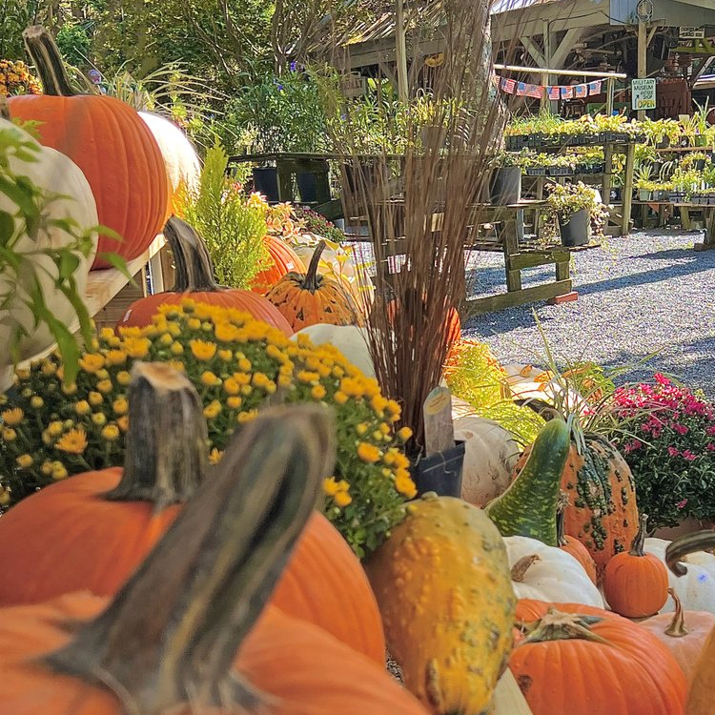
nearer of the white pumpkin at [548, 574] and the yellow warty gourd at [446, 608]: yellow warty gourd
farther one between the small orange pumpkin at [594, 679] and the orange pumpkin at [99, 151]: orange pumpkin
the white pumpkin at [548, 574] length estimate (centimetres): 17.4
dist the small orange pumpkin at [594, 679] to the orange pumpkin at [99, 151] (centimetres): 109.5
